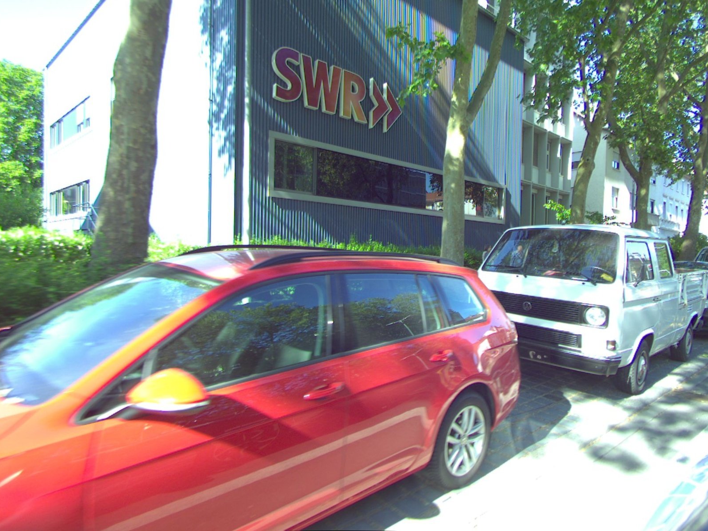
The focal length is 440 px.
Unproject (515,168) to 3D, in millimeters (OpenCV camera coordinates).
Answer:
(8345, -4822, 22888)

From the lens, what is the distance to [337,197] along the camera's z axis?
14841mm

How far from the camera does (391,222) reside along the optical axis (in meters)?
16.8

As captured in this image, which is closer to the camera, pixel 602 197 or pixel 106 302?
pixel 106 302

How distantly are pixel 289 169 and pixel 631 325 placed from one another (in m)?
14.2

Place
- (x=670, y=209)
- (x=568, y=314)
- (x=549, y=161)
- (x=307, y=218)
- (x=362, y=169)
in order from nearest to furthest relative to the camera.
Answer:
(x=568, y=314) → (x=307, y=218) → (x=362, y=169) → (x=549, y=161) → (x=670, y=209)

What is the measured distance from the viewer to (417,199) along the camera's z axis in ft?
58.0

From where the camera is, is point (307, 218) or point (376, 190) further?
point (376, 190)

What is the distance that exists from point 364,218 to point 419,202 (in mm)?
3212

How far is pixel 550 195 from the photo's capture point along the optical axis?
29.5 metres

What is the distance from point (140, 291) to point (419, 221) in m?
16.2

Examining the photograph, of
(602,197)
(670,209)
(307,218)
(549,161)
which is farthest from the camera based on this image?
(670,209)

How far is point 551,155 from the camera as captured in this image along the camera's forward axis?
96.4 feet

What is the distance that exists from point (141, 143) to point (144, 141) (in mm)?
34

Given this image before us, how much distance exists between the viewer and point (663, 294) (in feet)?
17.8

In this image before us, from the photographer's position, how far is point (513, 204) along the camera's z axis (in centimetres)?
2271

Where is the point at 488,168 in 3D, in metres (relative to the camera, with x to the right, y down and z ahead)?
(6.40, -4.47, 21.08)

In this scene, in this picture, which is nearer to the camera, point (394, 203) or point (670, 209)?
point (394, 203)

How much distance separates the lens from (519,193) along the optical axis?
75.8 ft

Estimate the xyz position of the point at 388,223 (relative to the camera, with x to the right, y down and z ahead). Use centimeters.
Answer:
(130, -153, 1664)

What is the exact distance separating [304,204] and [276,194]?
1101mm

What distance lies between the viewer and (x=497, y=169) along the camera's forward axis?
21.6m

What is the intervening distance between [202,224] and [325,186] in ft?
13.5
